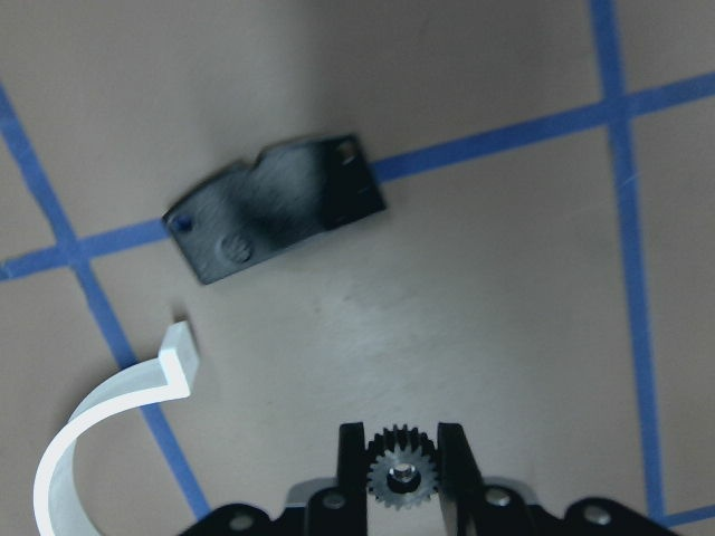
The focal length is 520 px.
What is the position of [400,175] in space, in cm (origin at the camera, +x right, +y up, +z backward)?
(1.7, 4.0, -22.0)

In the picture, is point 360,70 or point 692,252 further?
point 692,252

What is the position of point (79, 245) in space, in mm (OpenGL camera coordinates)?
(-122, 11, -225)

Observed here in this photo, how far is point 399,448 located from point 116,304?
15.4 cm

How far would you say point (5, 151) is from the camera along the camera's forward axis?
210 millimetres

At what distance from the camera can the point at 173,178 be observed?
0.217 metres

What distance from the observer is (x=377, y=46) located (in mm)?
202

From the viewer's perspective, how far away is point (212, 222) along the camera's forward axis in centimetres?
21.4

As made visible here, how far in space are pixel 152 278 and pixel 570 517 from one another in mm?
191

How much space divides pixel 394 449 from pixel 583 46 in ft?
0.561

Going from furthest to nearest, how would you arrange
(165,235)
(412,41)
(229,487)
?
(229,487) > (165,235) > (412,41)

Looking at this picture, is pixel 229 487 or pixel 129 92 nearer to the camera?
pixel 129 92

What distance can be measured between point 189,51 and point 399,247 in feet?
0.381

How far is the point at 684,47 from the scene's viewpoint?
8.16 inches

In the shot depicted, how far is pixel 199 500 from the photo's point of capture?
275 millimetres

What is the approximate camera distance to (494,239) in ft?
0.761

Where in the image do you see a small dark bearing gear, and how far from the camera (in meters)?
(402,481), 0.151 meters

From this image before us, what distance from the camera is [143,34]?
0.197 m
